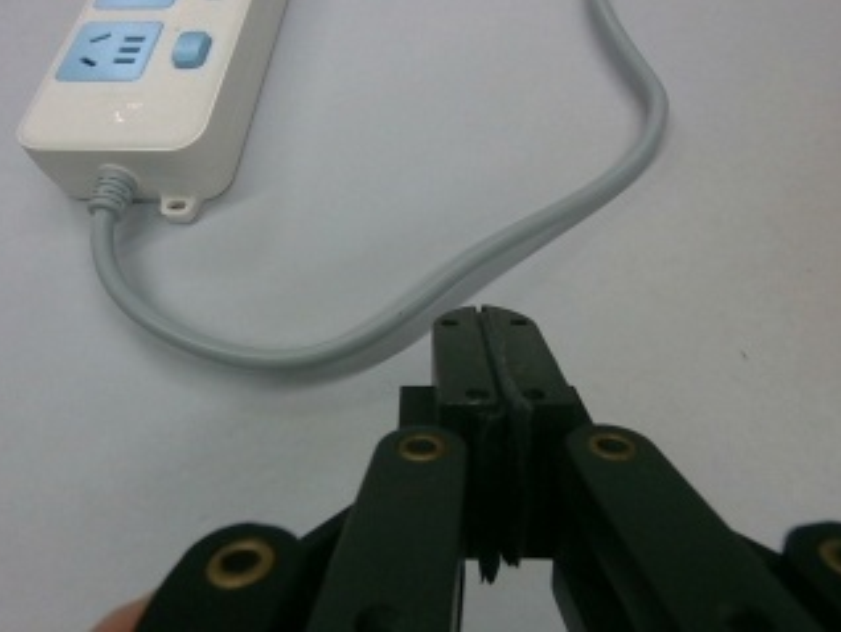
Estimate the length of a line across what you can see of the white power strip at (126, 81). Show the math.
Physical size ≈ 7.4 cm
Opposite edges: (56, 60), (249, 118)
Size in pixels = √((249 − 56)² + (118 − 60)²) = 202 px
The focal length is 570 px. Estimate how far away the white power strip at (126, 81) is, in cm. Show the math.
Depth = focal length × physical size / size in pixels = 570 × 7.4 / 202 = 20.9 cm
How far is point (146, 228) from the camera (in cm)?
21.6
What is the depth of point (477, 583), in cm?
15.3
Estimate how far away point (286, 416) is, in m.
0.177
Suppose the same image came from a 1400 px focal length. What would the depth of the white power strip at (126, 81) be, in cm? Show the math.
Depth = focal length × physical size / size in pixels = 1400 × 7.4 / 202 = 51.3 cm
